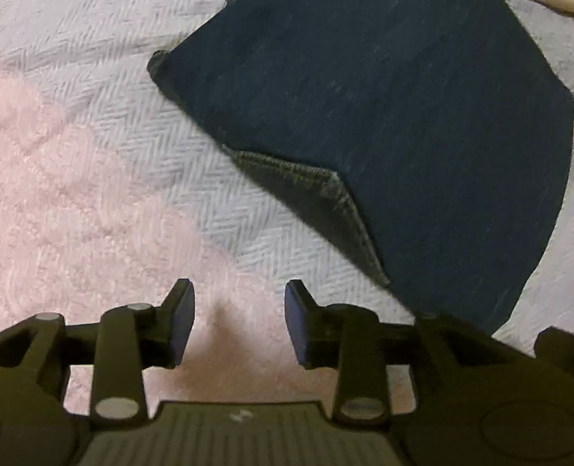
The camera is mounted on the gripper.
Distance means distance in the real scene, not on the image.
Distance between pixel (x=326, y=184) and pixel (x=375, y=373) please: ~0.118m
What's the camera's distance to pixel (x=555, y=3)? ~0.315m
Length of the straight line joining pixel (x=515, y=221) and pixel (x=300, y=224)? ~0.120m
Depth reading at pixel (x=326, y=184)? ~0.184m
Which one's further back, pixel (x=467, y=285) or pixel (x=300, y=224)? pixel (x=300, y=224)
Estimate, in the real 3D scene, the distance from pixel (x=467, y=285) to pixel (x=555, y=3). ~0.331m
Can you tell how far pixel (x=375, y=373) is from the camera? ~0.077m
